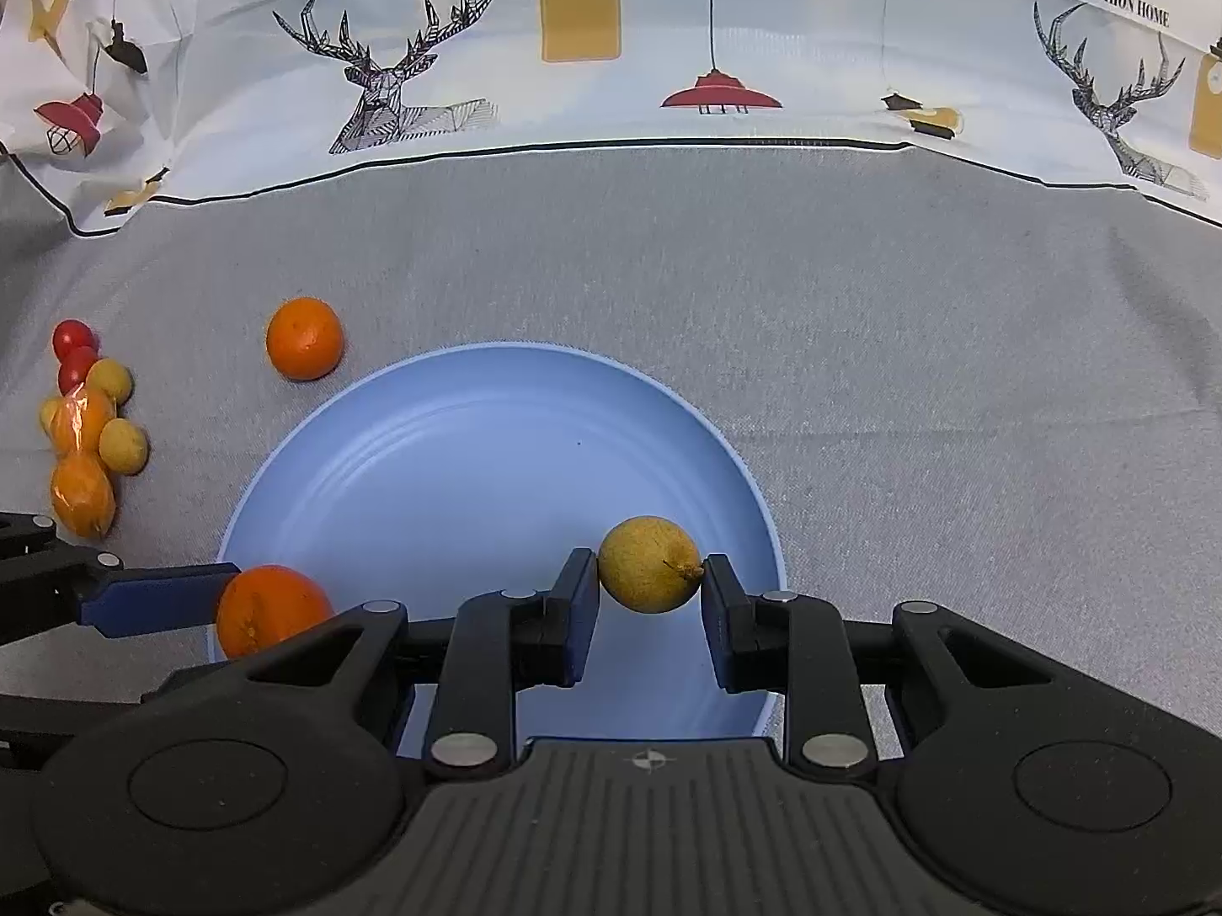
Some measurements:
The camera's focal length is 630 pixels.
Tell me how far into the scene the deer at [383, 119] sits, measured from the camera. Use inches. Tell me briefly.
The depth is 15.9 inches.
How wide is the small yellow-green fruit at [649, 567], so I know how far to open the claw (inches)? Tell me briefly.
Looks like 0.9 inches.
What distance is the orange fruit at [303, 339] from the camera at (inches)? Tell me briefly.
Somewhere near 10.2 inches.
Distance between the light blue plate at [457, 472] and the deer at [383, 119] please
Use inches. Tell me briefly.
About 12.6 inches, straight-line.
